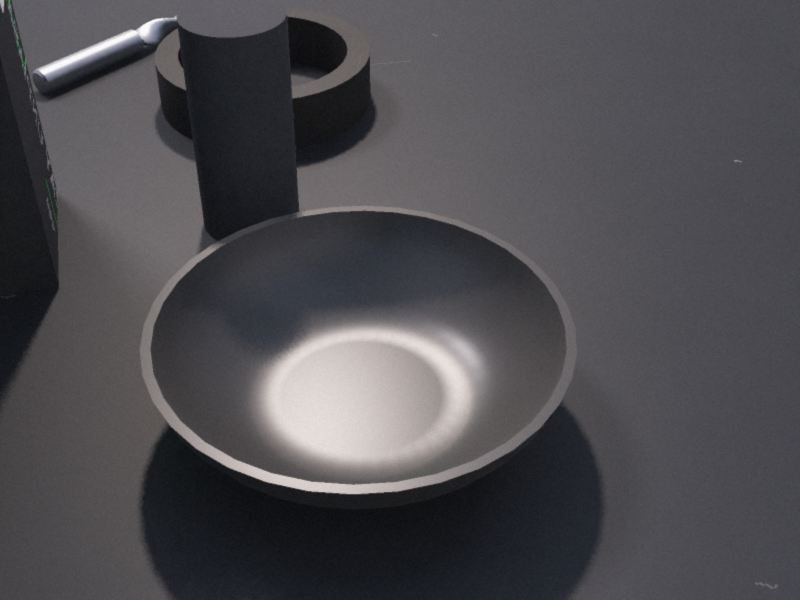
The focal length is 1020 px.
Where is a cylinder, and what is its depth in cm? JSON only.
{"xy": [240, 110], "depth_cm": 34.7}
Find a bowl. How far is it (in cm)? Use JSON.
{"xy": [358, 355], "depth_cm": 33.1}
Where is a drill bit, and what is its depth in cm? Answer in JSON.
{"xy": [101, 55], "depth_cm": 48.7}
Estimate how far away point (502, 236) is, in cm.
39.1
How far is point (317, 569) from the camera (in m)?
0.271
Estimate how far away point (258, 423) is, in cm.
30.7
